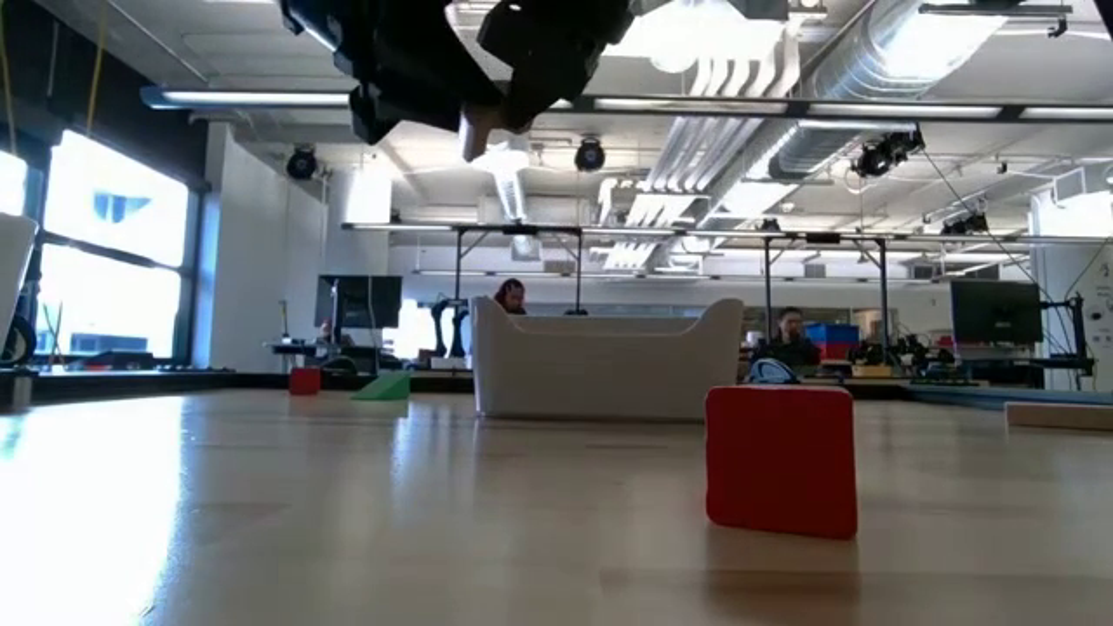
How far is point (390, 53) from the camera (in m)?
0.336
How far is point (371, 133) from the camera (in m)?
0.425
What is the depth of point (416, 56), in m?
0.336
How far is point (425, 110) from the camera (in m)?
0.380
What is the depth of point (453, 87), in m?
0.351
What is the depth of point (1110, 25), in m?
0.362
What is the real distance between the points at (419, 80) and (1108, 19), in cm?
44.7
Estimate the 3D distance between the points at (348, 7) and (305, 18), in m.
0.038
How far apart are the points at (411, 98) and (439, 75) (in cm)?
4.6
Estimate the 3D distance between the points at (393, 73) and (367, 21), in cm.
4.8
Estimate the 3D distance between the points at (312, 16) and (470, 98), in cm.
10.9
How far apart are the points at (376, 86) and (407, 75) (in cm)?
2.3
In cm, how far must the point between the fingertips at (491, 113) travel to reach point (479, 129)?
1.5
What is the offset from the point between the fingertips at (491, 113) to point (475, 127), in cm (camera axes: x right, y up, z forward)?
-1.2, -0.6, 0.9
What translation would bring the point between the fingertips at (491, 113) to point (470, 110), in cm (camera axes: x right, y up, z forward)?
-1.5, 0.6, 1.0
